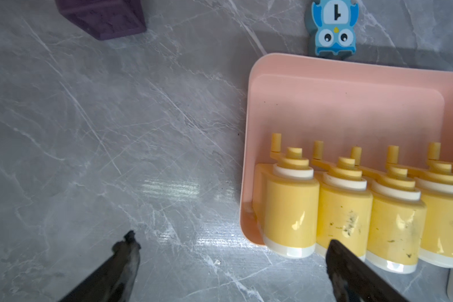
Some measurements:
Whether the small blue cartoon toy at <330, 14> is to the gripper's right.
Yes.
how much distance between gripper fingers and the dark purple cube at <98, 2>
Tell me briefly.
Distance is 21.3 centimeters.
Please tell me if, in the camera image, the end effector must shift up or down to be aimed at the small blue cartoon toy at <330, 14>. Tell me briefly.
It has to go up to point at the small blue cartoon toy at <330, 14>.
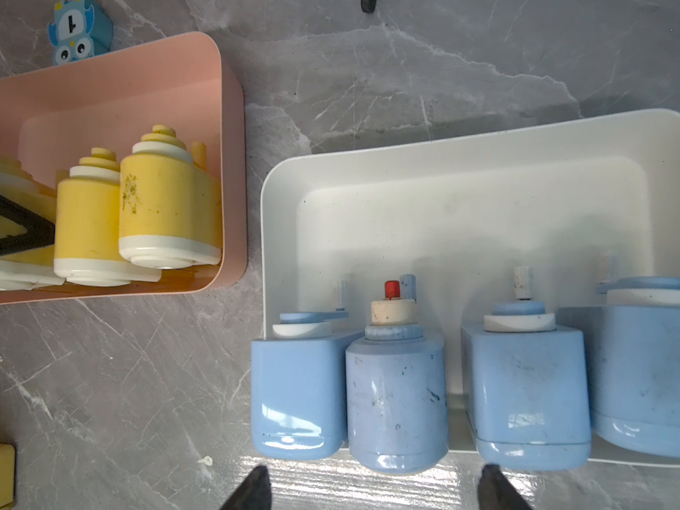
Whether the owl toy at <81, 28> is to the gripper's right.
No.
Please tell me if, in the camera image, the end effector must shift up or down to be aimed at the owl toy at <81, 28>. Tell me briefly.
It has to go up to point at the owl toy at <81, 28>.
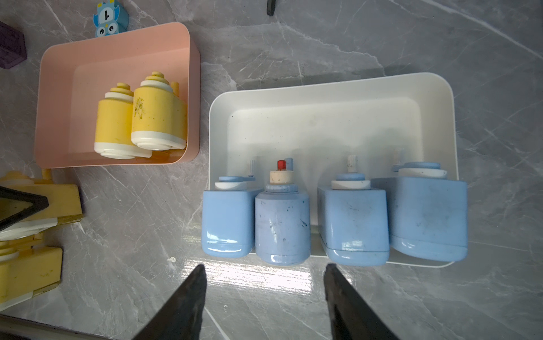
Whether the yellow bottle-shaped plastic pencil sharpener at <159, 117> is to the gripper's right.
No.
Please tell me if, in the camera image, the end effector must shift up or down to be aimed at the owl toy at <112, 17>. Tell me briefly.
It has to go up to point at the owl toy at <112, 17>.
